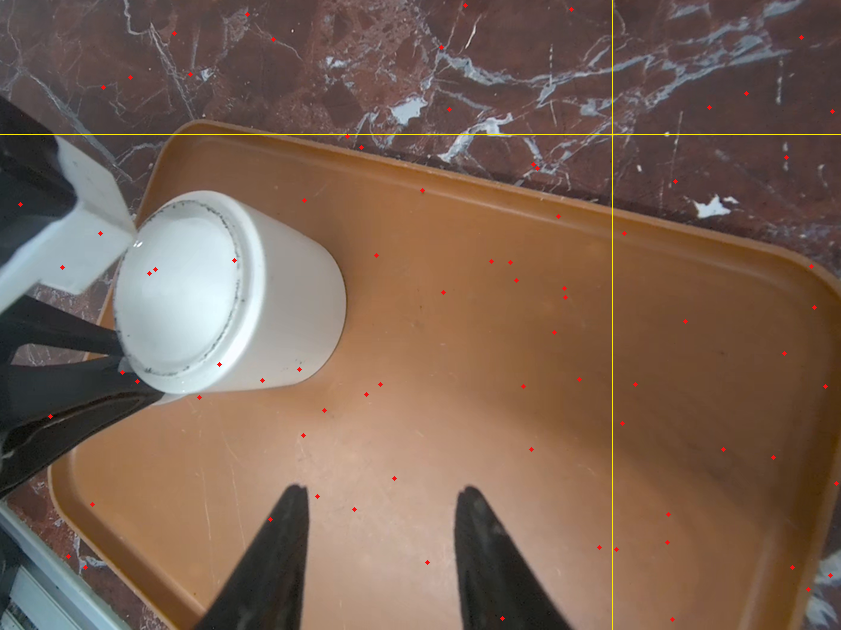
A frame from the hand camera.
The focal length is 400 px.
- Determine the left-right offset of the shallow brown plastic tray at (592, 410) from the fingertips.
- Right: 3.8in.
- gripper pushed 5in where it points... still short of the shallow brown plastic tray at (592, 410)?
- No.
